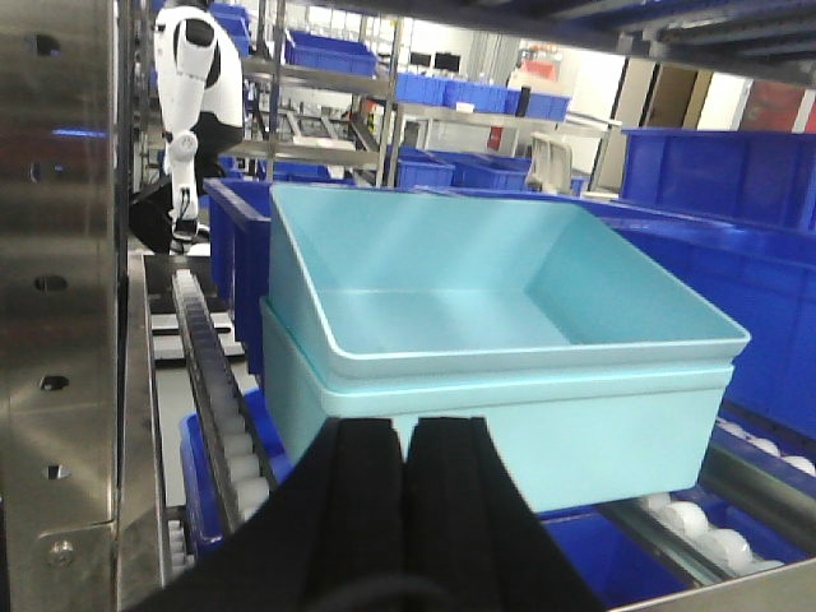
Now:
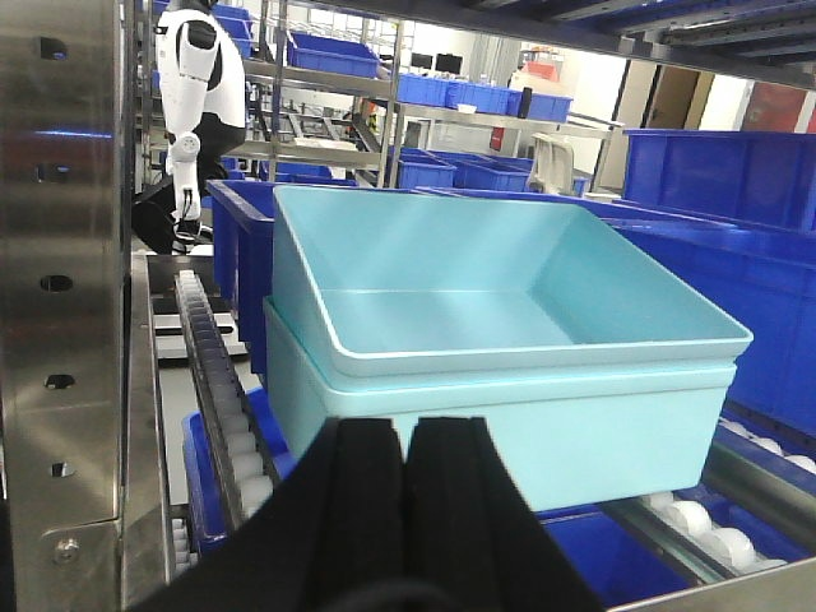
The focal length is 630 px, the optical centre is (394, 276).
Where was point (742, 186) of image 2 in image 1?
[740, 186]
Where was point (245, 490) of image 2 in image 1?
[241, 492]
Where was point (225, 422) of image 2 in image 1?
[221, 424]
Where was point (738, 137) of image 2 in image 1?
[737, 136]
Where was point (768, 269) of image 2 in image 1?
[765, 269]
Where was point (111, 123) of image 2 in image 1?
[106, 121]
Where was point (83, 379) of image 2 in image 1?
[78, 380]
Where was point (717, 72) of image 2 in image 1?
[715, 70]
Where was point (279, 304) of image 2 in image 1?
[276, 304]
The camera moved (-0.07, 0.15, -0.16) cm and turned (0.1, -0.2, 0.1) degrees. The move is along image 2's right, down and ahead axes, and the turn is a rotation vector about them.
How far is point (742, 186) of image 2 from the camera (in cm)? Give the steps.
In image 1: (740, 186)
Lens distortion: small
Without the rotation = (740, 186) rotated by (-0.1, 0.2, -0.1) degrees = (743, 186)
Shift in x = 743 - 742 = 1 px, too small to triangulate
Depth ≈ 102.4 cm
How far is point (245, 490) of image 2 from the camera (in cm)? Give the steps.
In image 1: (241, 492)
Lens distortion: small
Without the rotation = (241, 492) rotated by (-0.1, 0.2, -0.1) degrees = (244, 493)
Shift in y = 493 - 490 = 3 px, too small to triangulate
Depth ≈ 45.9 cm
